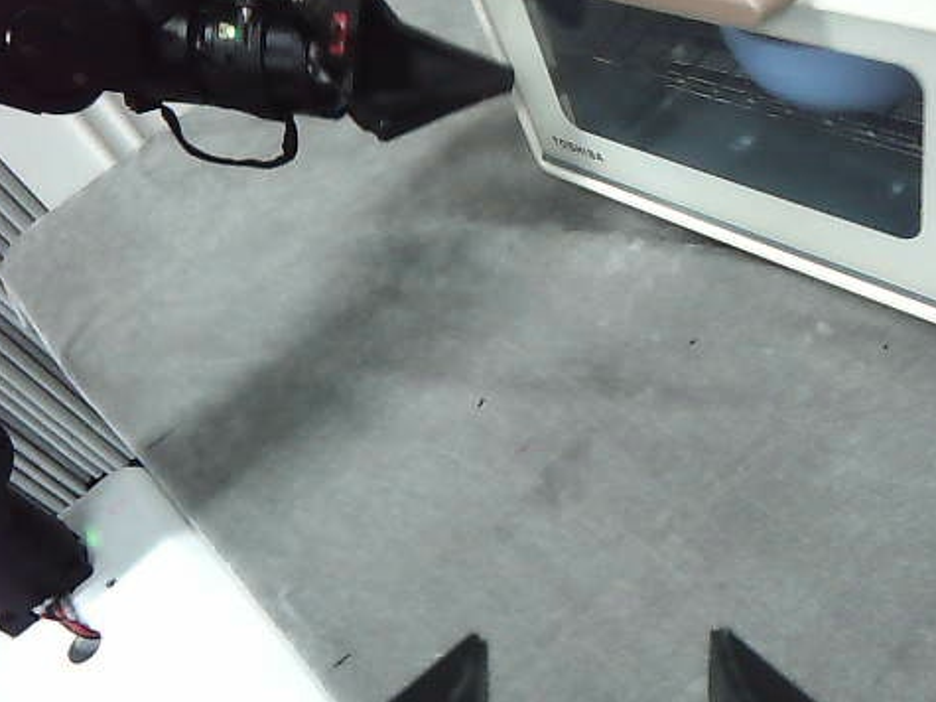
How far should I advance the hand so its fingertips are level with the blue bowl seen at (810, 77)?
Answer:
29 centimeters.
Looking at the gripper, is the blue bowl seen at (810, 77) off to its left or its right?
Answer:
Right.
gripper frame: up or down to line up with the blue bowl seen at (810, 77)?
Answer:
Up.
